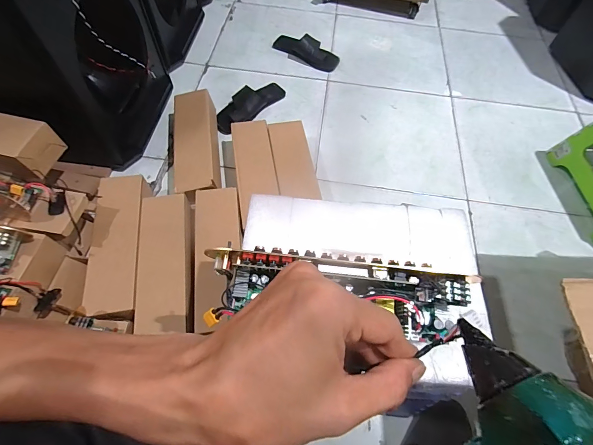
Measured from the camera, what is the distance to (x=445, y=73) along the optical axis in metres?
1.053

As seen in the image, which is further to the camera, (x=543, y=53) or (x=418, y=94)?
(x=543, y=53)

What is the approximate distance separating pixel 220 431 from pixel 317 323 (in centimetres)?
5.9

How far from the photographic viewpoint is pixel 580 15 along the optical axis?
101.6cm

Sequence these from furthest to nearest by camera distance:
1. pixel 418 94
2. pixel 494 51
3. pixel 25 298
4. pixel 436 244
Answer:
pixel 494 51 > pixel 418 94 > pixel 25 298 > pixel 436 244

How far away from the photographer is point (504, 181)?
844mm

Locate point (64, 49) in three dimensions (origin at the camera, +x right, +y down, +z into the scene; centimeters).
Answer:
(-41.3, -30.9, 56.9)

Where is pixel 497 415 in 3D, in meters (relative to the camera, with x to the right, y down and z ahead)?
(0.087, 0.084, 0.144)

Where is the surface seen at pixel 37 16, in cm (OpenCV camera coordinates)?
(-41.6, -33.1, 51.2)

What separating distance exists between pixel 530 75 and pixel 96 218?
52.69 inches

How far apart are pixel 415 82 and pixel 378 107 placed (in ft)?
0.576

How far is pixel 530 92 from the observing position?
3.316 ft

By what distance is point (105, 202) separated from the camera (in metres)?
0.692

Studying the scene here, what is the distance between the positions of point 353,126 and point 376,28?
0.498 m

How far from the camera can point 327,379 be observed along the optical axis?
14.0 cm

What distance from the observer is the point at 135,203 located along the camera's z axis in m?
0.687

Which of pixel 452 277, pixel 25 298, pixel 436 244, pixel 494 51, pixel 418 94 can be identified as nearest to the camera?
pixel 452 277

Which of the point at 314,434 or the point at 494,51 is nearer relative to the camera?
the point at 314,434

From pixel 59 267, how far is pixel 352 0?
1.288 metres

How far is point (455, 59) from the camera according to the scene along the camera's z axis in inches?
42.84

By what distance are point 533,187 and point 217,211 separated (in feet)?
2.651

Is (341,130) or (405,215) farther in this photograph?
(341,130)

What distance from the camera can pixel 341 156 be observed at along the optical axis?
874 mm
